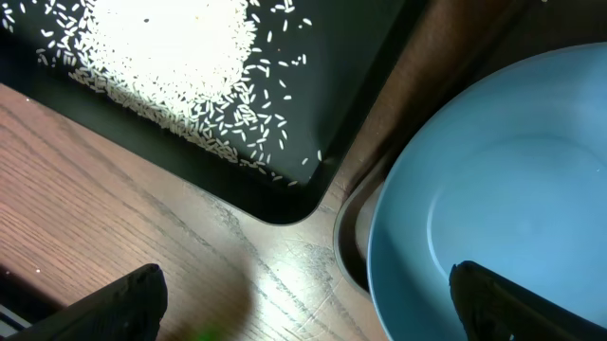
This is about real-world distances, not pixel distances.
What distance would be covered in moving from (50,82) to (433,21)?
0.824 feet

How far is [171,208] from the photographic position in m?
0.225

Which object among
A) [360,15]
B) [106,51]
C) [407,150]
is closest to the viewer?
[407,150]

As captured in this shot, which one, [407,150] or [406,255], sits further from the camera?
[406,255]

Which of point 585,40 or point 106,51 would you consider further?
point 106,51

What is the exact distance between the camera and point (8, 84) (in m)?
0.192

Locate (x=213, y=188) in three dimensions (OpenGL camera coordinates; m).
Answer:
(-0.055, -0.011, -0.183)

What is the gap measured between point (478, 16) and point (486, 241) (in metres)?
0.136

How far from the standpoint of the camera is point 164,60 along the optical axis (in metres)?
0.200

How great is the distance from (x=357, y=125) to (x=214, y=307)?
17.5 cm

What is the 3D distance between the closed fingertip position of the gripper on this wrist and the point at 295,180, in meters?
0.114

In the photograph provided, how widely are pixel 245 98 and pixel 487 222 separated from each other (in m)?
0.173

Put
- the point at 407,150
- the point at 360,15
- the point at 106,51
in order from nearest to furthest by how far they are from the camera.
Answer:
the point at 407,150
the point at 360,15
the point at 106,51

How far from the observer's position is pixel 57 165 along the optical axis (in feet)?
0.751

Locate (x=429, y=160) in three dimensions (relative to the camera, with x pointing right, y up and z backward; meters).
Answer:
(0.071, 0.006, -0.178)

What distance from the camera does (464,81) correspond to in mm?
181

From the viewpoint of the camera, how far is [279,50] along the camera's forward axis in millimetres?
190

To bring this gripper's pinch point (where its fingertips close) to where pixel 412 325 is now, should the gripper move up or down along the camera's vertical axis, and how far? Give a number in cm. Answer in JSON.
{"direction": "down", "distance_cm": 5.8}

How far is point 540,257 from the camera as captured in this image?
19.4 centimetres

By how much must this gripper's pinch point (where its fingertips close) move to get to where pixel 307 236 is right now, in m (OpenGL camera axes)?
(0.002, -0.012, -0.120)

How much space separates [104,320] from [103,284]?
0.711 ft

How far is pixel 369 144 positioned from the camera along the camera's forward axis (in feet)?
0.644

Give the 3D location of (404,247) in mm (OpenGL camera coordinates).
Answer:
(62, -48, -193)

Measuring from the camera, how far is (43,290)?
0.254m

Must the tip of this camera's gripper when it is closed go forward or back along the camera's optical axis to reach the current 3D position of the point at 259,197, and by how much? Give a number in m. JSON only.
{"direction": "forward", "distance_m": 0.104}
